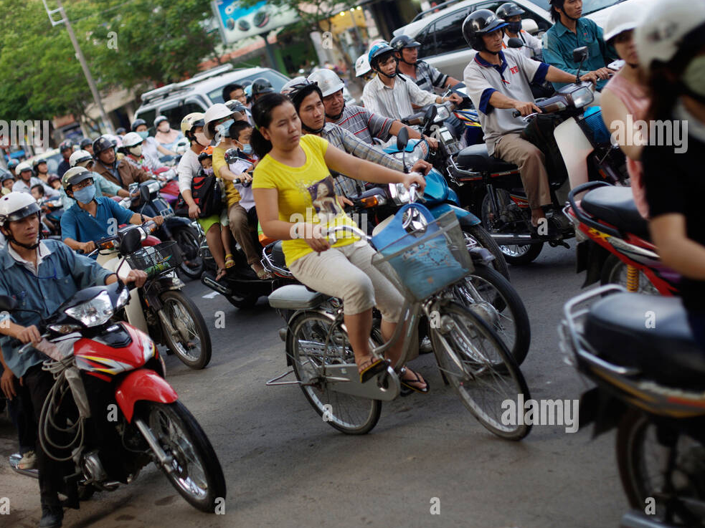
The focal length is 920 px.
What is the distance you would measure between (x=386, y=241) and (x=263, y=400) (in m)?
2.47

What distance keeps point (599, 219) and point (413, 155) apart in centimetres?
215

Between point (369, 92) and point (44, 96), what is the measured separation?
4096 centimetres

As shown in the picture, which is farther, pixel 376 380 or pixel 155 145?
pixel 155 145

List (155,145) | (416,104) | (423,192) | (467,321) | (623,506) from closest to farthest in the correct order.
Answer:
(623,506) < (467,321) < (423,192) < (416,104) < (155,145)

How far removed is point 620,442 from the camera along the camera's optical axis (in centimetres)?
323

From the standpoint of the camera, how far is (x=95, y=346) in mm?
4885

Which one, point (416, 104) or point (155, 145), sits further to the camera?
point (155, 145)

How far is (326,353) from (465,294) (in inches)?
35.8

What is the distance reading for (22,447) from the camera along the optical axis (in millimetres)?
5923

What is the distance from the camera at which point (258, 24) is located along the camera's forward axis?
37191 millimetres

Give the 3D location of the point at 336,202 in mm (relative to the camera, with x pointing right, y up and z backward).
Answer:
(-93, 347, -5166)

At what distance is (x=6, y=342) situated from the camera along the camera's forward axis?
5225mm

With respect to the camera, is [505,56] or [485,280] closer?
[485,280]

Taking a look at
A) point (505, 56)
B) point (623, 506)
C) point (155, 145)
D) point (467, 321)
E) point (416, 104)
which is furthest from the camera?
point (155, 145)

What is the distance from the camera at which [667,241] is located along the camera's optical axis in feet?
9.03

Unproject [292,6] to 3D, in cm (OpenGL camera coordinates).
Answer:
(-225, 961, -3420)

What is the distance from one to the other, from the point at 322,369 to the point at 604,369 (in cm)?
267

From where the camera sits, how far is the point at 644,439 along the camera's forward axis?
10.3ft

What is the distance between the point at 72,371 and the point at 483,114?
4016mm

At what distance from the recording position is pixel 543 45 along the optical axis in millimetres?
8974

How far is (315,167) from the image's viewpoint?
206 inches

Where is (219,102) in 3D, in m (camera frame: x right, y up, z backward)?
(-2.57, 3.13, -17.72)
